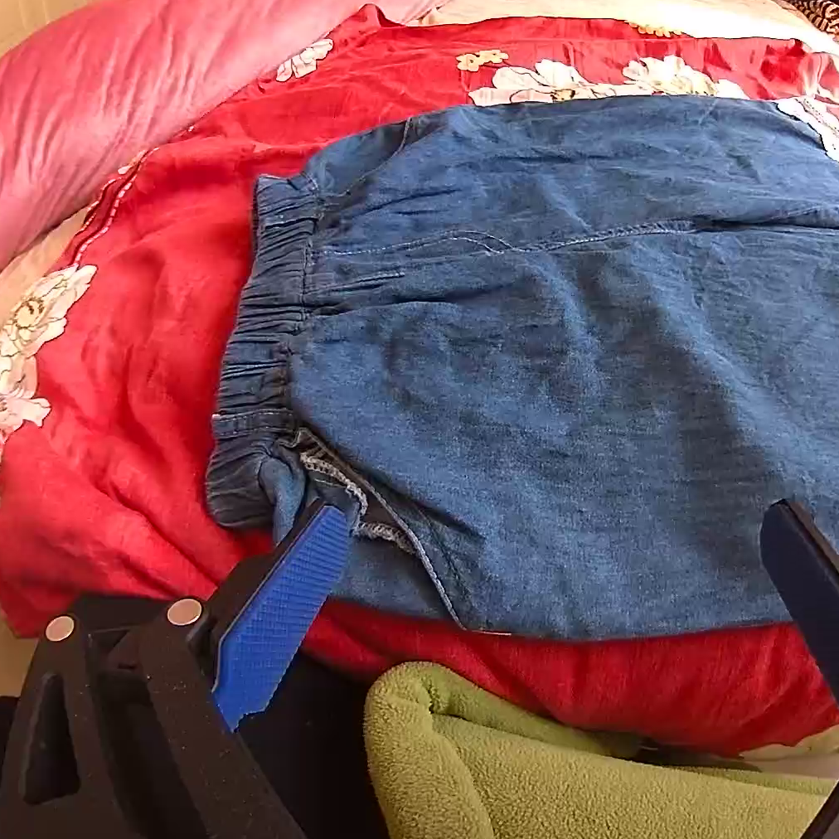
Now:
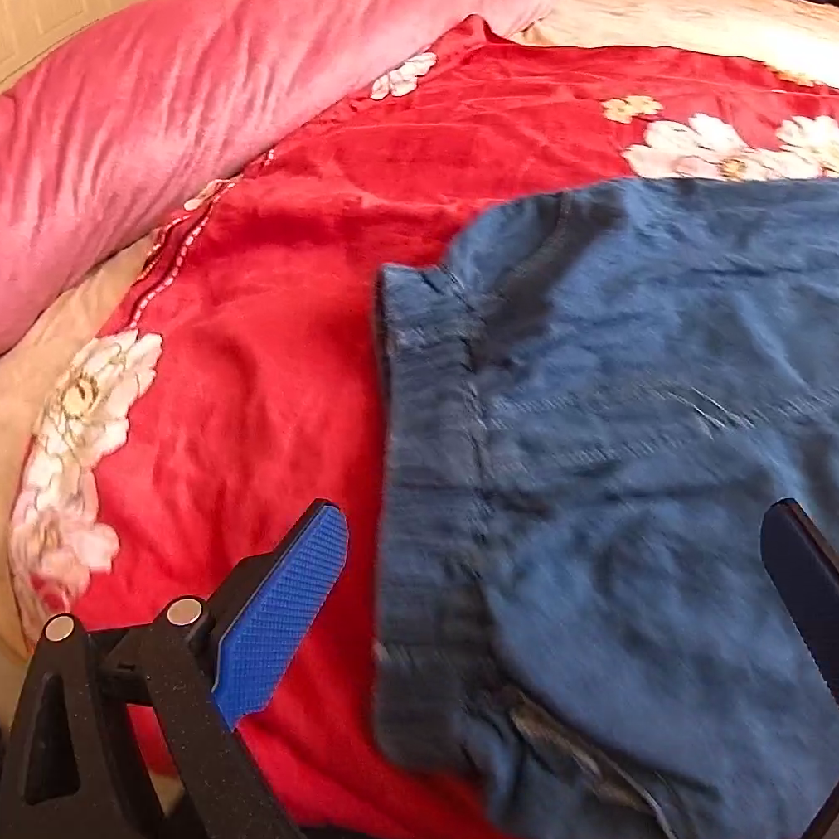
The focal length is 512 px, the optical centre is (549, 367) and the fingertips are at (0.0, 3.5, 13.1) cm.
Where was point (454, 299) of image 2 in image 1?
[309, 194]
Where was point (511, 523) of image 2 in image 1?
[320, 319]
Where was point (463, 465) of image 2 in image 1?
[294, 288]
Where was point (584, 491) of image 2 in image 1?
[378, 294]
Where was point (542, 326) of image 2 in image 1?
[364, 196]
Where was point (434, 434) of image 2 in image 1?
[277, 273]
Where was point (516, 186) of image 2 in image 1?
[376, 124]
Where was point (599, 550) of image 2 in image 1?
[387, 338]
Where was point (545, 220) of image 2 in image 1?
[392, 143]
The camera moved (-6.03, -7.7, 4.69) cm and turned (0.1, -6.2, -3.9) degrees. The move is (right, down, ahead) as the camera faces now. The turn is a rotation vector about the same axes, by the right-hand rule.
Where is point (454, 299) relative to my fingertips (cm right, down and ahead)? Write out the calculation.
In image 1: (309, 194)
Lens distortion: too large to triangulate
Depth by eye ≈ 22.6 cm
Right of the camera = (x - centre x) · depth / focal length = (454 - 549) · 22.6 / 512 = -4.2 cm
Down from the camera = (y - centre y) · depth / focal length = (299 - 367) · 22.6 / 512 = -3.0 cm
Offset = (right, down, depth) - fingertips = (-4.2, -3.0, 22.6) - (0.0, 3.5, 13.1) = (-4.2, -6.5, 9.5) cm
Between the fingers? no
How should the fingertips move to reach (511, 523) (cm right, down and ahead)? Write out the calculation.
In image 1: (320, 319)
Lens distortion: significant, but it mostly cancels in the depth
With the camera's turn undone = (320, 319) rotated by (-0.1, 6.2, 3.9) degrees = (387, 309)
Shift in y = 309 - 523 = -214 px
Pixels from centre = 309 - 367 = -58 px
Depth = (focal length · move down - pixels from centre · move ahead) / shift = (512 · (-7.7) - (-58) · 4.69) / (-214) = (-3942.4 - (-272.02)) / (-214) = -3670.38 / (-214) = 17.2 cm
Right of the camera ≈ -1.3 cm
Down from the camera ≈ 5.4 cm
Offset = (right, down, depth) - fingertips = (-1.3, 5.4, 17.2) - (0.0, 3.5, 13.1) = (-1.3, 1.9, 4.1) cm
Between the fingers? no
